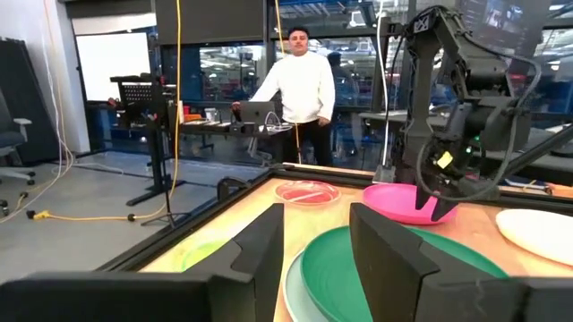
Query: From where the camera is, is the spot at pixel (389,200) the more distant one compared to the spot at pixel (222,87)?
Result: No.
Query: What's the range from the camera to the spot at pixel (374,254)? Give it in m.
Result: 0.08
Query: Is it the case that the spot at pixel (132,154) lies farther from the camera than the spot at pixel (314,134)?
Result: Yes.
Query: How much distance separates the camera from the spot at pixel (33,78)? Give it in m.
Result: 3.35
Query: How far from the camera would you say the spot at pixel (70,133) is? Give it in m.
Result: 3.68
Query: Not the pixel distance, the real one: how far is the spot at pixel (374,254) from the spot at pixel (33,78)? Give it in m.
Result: 4.56
